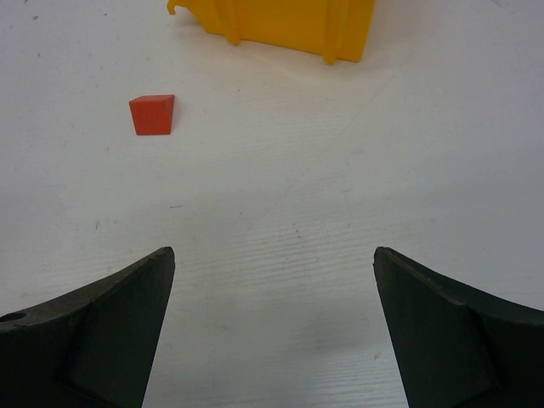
Q1. I need the width of the red block. Report lengths in mm.
A1. 33 mm

Q2. I'd like the distance from the camera to the red block. Report lengths in mm.
A2. 272 mm

